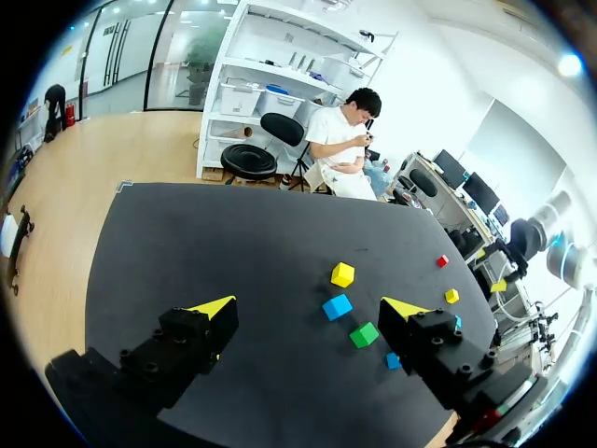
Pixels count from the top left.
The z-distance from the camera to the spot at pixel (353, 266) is 39.4 centimetres.
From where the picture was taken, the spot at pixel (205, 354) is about 6.1 centimetres away.
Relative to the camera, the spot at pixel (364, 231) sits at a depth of 49.5 centimetres.
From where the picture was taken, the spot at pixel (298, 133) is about 96.9 centimetres away.
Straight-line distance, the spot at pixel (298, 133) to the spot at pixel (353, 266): 83.1 centimetres.
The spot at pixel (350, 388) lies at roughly 21.6 centimetres from the camera.
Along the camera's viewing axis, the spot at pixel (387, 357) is 26.9 centimetres out.
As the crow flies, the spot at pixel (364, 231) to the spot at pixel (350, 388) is 37.3 centimetres.
